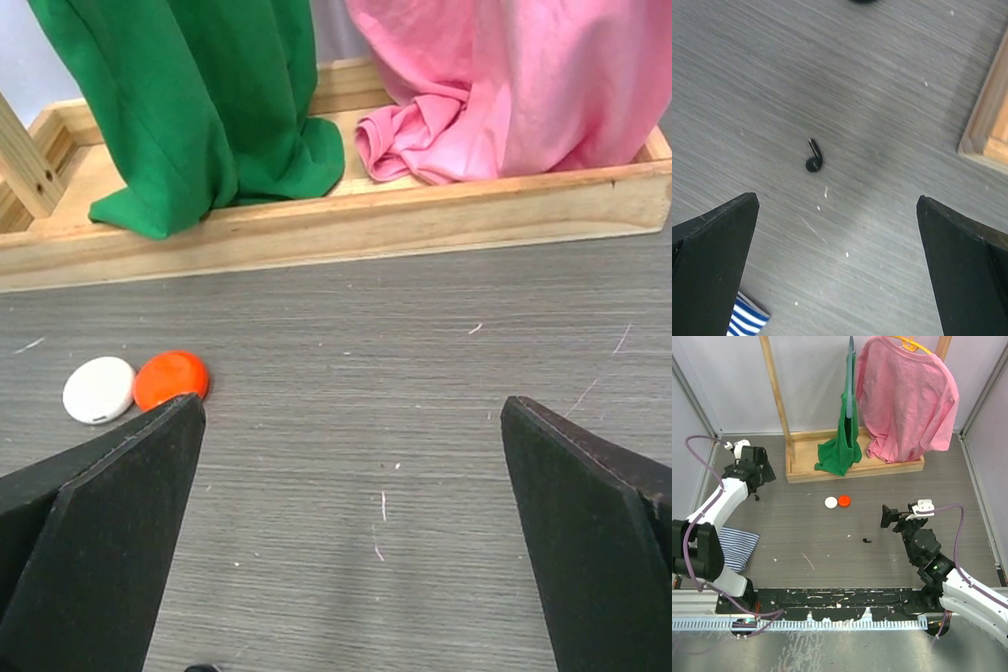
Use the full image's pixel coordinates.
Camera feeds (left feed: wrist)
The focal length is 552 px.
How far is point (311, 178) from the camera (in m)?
0.468
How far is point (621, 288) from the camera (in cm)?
37.2
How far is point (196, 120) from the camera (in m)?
0.333
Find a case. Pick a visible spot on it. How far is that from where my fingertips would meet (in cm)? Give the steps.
Where the fingertips would meet: at (349, 408), depth ≈ 14.9 cm
Case: at (173, 378), depth ≈ 35.8 cm
Forward = object depth − fingertip depth = 35.8 − 14.9 = 20.9 cm
Right of the fingertips ≈ -11.8 cm
Down from the fingertips ≈ 0.6 cm
Distance = √(forward² + right² + down²) = √(20.9² + (-11.8)² + 0.6²) = 24.0 cm
